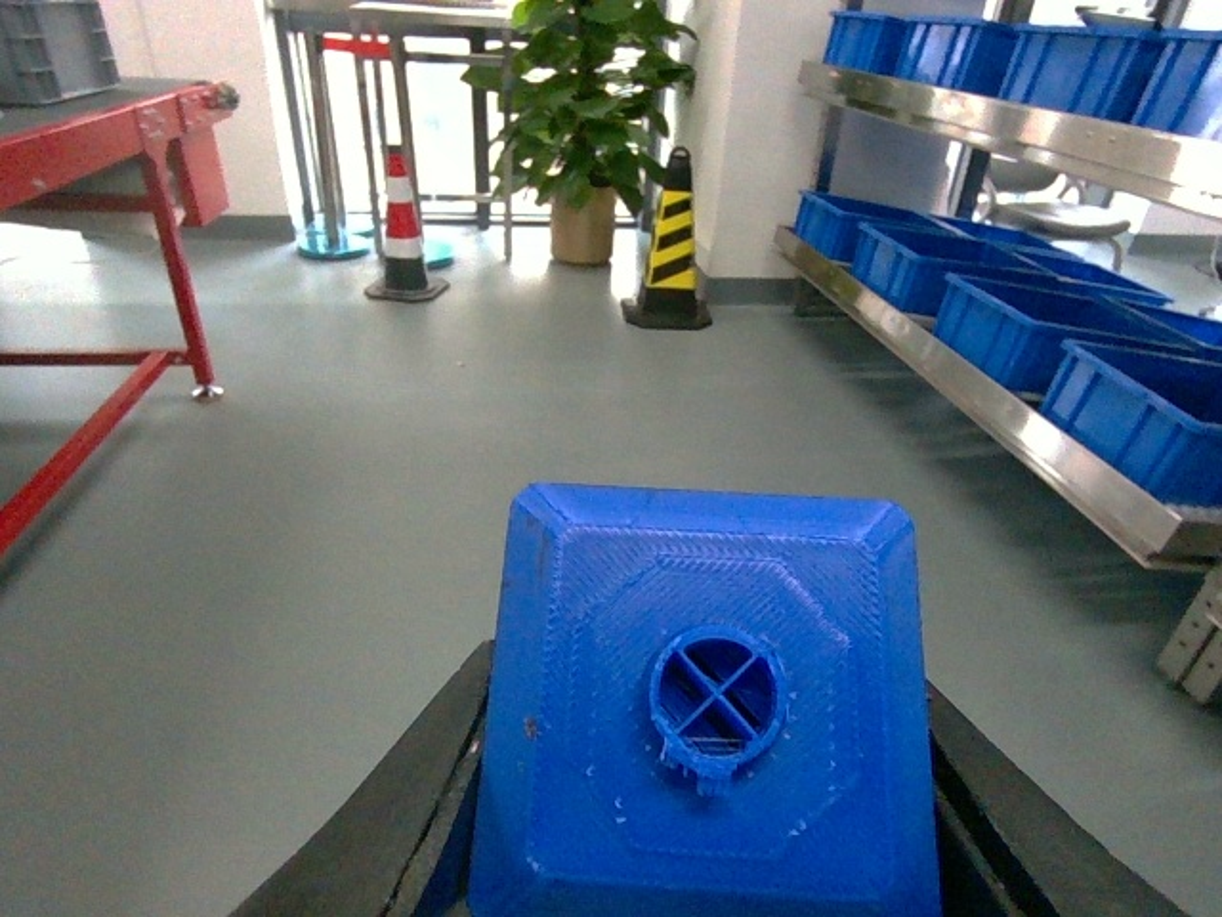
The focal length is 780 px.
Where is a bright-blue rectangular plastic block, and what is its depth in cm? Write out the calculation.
Location: (707, 736)
Edges: (489, 700), (925, 700)
Size in pixels = 925 − 489 = 436 px
True size ≈ 3.8 cm
Distance = focal length × true size ÷ size in pixels = 780 × 3.8 ÷ 436 = 6.8 cm
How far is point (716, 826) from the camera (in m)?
0.070
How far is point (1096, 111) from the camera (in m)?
1.512
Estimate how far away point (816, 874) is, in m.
0.070
